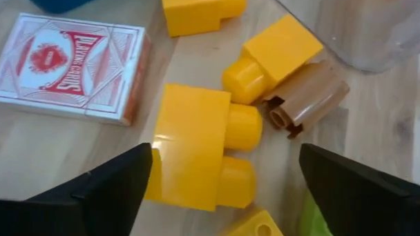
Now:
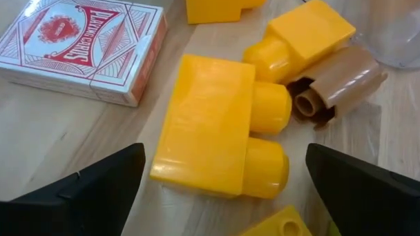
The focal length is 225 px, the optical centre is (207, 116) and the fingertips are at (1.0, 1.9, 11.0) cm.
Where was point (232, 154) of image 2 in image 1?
[209, 176]
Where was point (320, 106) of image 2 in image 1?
[290, 122]
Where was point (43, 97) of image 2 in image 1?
[43, 121]
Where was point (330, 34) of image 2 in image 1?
[299, 54]
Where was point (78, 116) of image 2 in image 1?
[79, 137]
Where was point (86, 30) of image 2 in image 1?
[74, 58]
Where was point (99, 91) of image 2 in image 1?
[94, 118]
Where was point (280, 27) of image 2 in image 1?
[254, 50]
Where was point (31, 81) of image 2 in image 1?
[30, 109]
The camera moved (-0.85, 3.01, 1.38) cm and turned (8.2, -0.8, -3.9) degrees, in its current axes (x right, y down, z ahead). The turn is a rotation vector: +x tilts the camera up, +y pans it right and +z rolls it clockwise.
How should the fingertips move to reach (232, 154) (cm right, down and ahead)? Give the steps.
Match in image 1: (209, 176)
Lens distortion: small
With the camera's turn undone = (209, 176) rotated by (-8.2, 0.8, 3.9) degrees = (207, 212)
Parallax in y = 212 - 154 = 58 px
Pixels from centre = 212 - 116 = 96 px
Depth = (focal length × move down - pixels from centre × move ahead) / parallax = (225 × 3.01 - 96 × 1.38) / 58 = (677.25 - 132.48) / 58 = 544.77 / 58 = 9.4 cm
Right of the camera = (x - centre x) × depth / focal length = (232 - 207) × 9.4 / 225 = 1.0 cm
Down from the camera = (y - centre y) × depth / focal length = (154 - 116) × 9.4 / 225 = 1.6 cm
Offset = (right, down, depth) - fingertips = (1.0, 1.6, 9.4) - (1.0, 1.9, 11.0) = (0.0, -0.3, -1.6) cm
Between the fingers? yes
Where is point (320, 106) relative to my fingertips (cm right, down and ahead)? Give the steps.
Match in image 1: (290, 122)
Lens distortion: small
With the camera's turn undone = (290, 122) rotated by (-8.2, 0.8, 3.9) degrees = (293, 161)
Parallax in y = 161 - 106 = 55 px
Pixels from centre = 161 - 116 = 45 px
Depth = (focal length × move down - pixels from centre × move ahead) / parallax = (225 × 3.01 - 45 × 1.38) / 55 = (677.25 - 62.1) / 55 = 615.15 / 55 = 11.2 cm
Right of the camera = (x - centre x) × depth / focal length = (320 - 207) × 11.2 / 225 = 5.6 cm
Down from the camera = (y - centre y) × depth / focal length = (106 - 116) × 11.2 / 225 = -0.5 cm
Offset = (right, down, depth) - fingertips = (5.6, -0.5, 11.2) - (1.0, 1.9, 11.0) = (4.6, -2.4, 0.2) cm
Between the fingers? no
